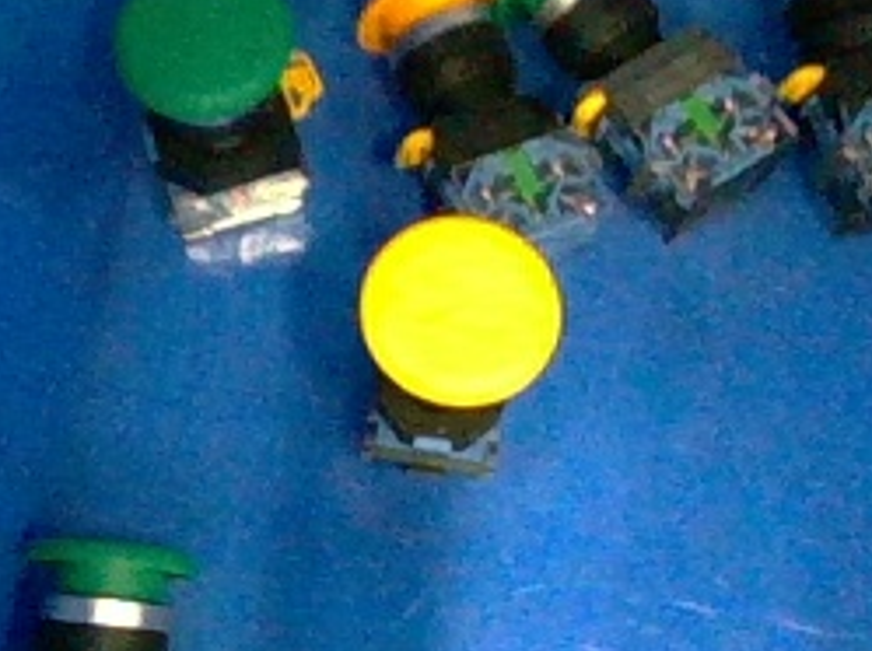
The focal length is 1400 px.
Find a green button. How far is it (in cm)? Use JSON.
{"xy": [208, 29], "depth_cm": 29.7}
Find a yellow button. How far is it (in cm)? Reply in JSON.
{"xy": [457, 299], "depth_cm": 26.5}
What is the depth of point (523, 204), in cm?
32.5
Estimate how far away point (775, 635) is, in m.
0.305
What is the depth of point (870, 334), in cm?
33.2
